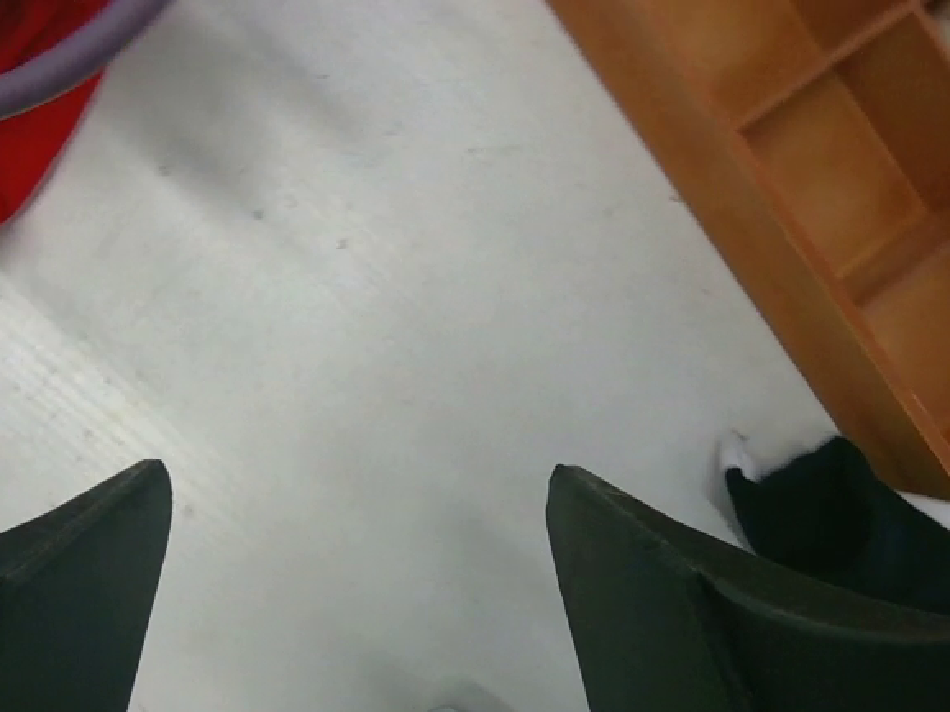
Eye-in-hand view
How far is the fingertip position from the dark garment at pixel [827, 520]?
(1) 14.4 centimeters
(2) 38.5 centimeters
(3) 23.6 centimeters
Answer:
(3) 23.6 centimeters
Which way should I jog the tool to line it up with the wooden tray at pixel [885, 225], left or right?
(1) left
(2) right
Answer:
(2) right
How far is the wooden tray at pixel [885, 225] beyond where the jaws currently end, along the gripper axis?
(1) 8.8 centimeters
(2) 17.5 centimeters
(3) 4.5 centimeters
(4) 34.7 centimeters
Answer:
(2) 17.5 centimeters
